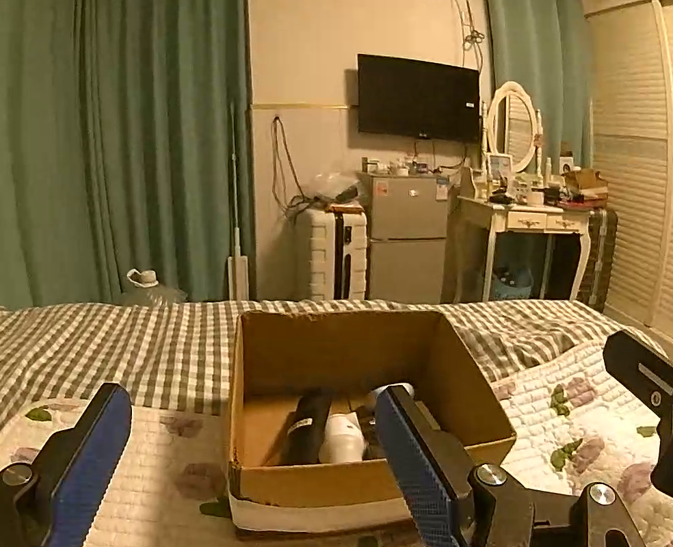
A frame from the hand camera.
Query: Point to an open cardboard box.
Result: (472, 381)
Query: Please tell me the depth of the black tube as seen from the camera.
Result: 35.7 cm
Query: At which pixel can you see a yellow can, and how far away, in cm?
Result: No yellow can visible
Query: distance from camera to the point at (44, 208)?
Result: 145.7 cm
